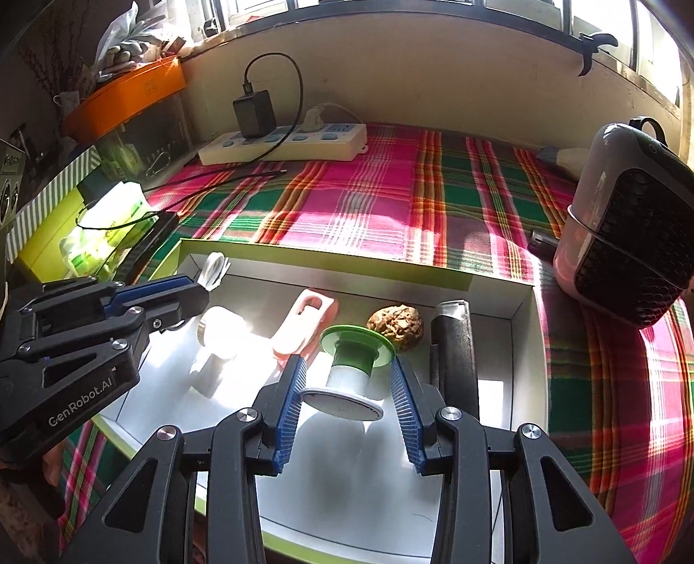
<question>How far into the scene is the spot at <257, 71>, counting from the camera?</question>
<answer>0.351 m.</answer>
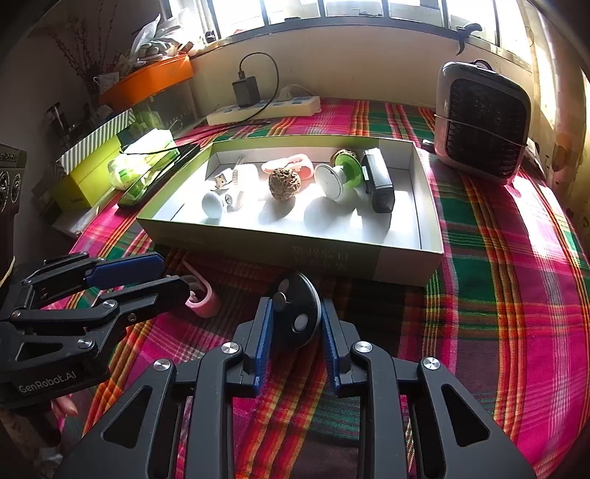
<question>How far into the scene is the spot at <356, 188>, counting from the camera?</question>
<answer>0.203 m.</answer>
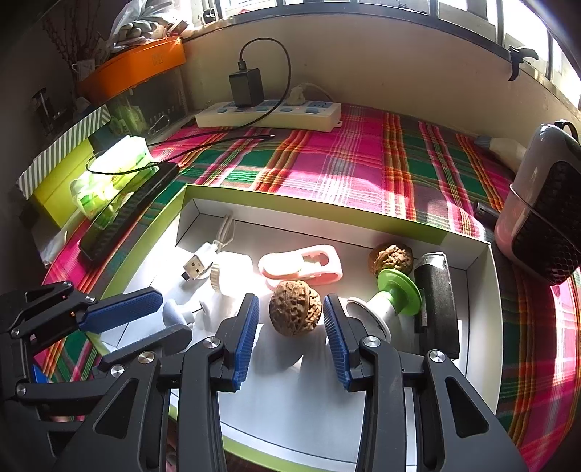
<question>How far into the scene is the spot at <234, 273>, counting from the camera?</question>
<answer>0.128 m.</answer>
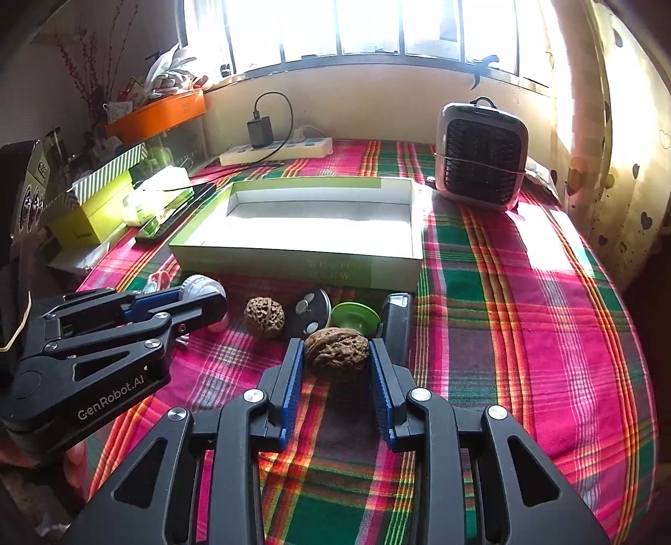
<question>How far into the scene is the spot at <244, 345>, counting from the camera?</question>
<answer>0.182 m.</answer>
